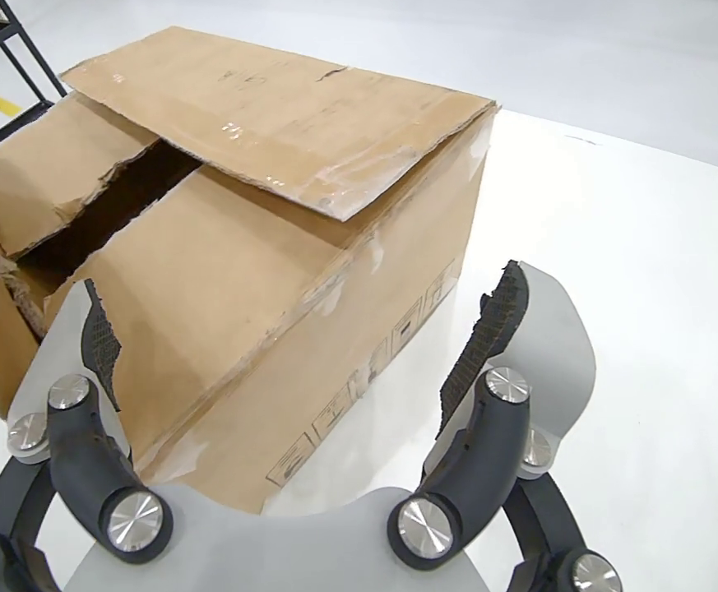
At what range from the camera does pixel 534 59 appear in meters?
1.553

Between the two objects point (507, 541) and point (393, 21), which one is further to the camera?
point (393, 21)

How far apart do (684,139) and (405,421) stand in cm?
148.2

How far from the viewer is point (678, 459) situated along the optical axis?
0.260m

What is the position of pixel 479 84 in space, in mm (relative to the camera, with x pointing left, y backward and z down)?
(-458, -1498, -811)

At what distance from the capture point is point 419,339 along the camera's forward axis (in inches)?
12.45

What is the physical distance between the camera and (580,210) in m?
0.364

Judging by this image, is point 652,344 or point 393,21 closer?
point 652,344

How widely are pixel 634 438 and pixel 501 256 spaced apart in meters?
0.155

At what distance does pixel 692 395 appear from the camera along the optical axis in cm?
27.8

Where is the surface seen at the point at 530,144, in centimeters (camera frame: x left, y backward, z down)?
(-17.6, -41.7, -15.6)

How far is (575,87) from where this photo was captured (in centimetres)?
142.9

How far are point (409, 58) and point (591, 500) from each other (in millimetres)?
1822

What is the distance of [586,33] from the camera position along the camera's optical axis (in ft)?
5.276

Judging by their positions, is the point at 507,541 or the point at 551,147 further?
the point at 551,147

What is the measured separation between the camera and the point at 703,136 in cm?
124.6

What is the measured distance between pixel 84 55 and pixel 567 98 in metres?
2.723
